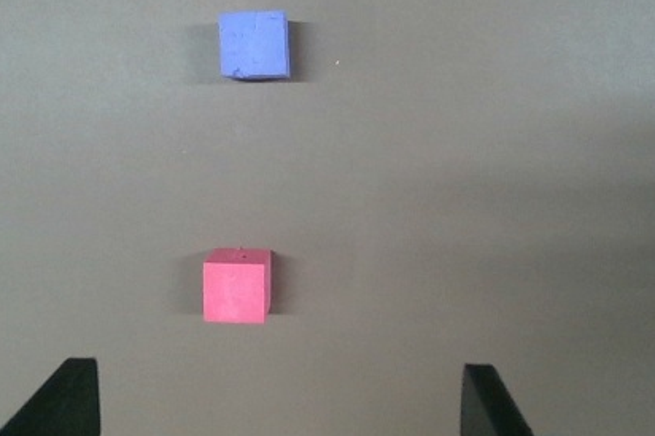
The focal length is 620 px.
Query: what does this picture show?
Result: a blue cube and a pink cube sitting on a plain grey-brown surface, with two dark gripper fingers poking in at the bottom.
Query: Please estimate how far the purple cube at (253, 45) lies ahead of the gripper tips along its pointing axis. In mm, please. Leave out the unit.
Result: 422
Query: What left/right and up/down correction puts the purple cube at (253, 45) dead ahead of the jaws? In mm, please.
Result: left 52; up 138
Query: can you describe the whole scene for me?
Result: it's a view looking down at a plain, mostly empty grey-brown surface with two small blocks on it. the blue one is near the top and the pink one is below it, both left of the middle. the dark tips of a gripper show at the bottom edge.
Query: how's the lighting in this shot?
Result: it's fairly dim and uneven, with soft shadows beside the blocks and a darker patch on the right.
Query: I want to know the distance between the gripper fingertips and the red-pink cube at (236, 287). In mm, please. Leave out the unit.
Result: 439
